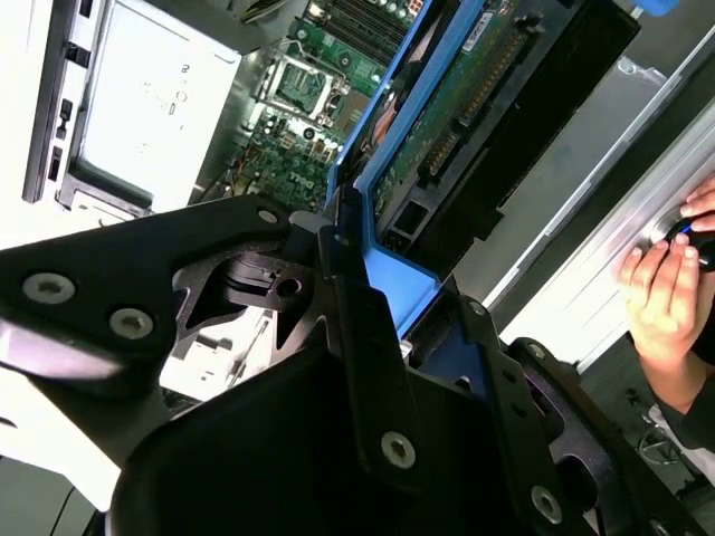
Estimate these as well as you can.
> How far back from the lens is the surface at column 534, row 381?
11 centimetres
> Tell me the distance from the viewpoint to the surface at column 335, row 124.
42 centimetres
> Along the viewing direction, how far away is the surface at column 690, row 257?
45 centimetres
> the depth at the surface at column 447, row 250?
13 centimetres
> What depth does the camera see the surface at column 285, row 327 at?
11 centimetres
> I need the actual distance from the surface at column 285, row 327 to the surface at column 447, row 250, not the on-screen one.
5 centimetres
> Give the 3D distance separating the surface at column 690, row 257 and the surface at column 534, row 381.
45 centimetres
